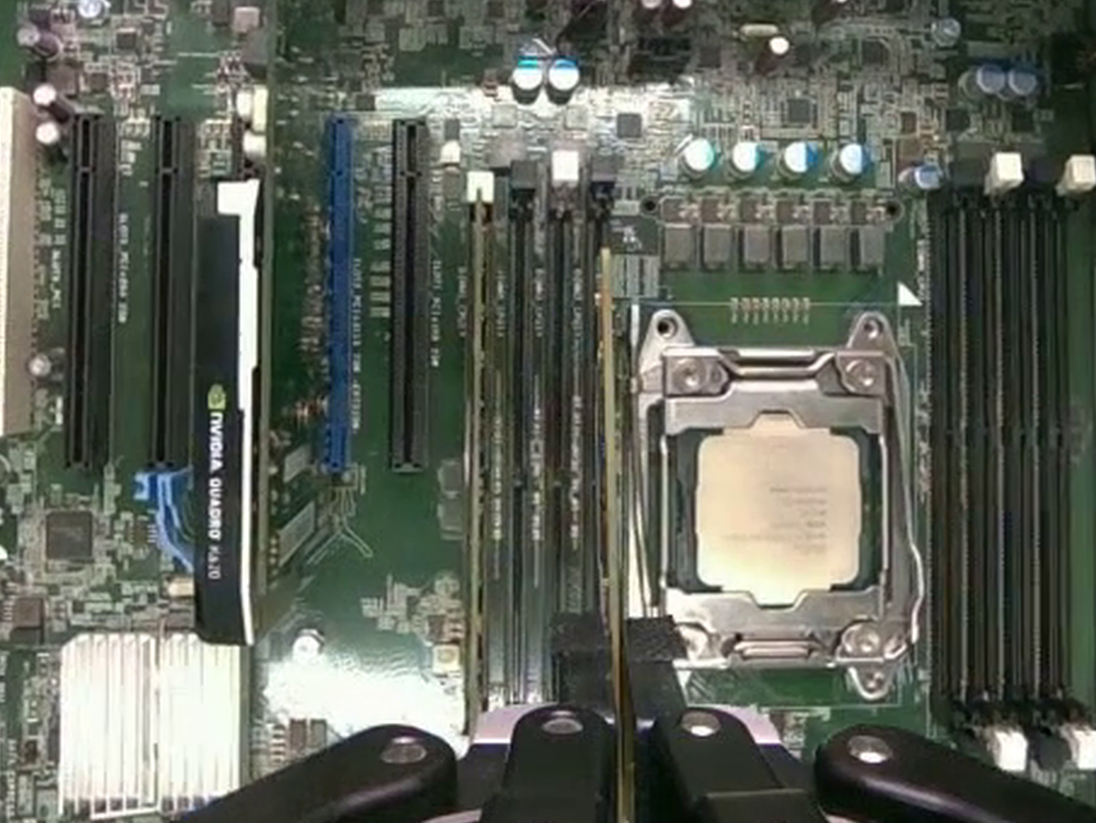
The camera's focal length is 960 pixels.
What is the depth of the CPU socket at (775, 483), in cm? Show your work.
Real span ≈ 8.3 cm
Opposite edges: (774, 665), (777, 348)
Span in pixels = √((777 - 774)² + (665 - 348)²) = 317 px
Distance from the camera = focal length × real span / span in pixels = 960 × 8.3 / 317 = 25.1 cm
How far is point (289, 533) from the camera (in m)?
0.196
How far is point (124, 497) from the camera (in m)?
0.245
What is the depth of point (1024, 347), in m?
0.257
